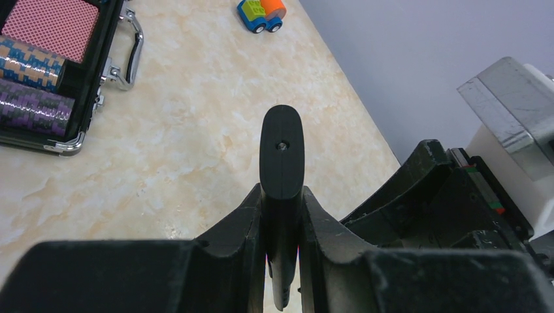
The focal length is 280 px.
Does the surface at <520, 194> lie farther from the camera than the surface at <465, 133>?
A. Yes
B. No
B. No
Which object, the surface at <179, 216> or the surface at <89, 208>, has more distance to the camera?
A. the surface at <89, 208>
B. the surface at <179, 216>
B. the surface at <179, 216>
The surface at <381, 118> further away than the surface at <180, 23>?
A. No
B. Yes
B. Yes
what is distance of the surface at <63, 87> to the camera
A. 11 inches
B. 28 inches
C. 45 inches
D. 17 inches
A. 11 inches
